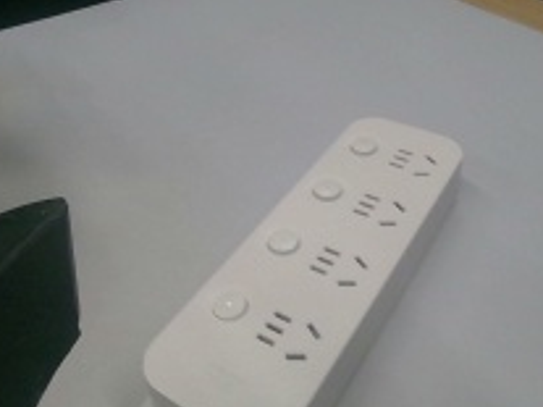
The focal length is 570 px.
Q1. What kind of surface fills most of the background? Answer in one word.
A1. Tabletop

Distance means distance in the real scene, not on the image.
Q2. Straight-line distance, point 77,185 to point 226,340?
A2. Just about 17.7cm.

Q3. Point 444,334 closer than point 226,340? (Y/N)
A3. N

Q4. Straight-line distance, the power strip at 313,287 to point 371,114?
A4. The distance is about 19.2cm.

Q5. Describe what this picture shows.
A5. A white power strip with four sockets and four round buttons lies on a plain pale grey surface, with dark shapes at the left edge.

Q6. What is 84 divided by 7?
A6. 84 divided by 7 is 12.

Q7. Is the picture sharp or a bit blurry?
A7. The picture is a bit blurry and low in detail.

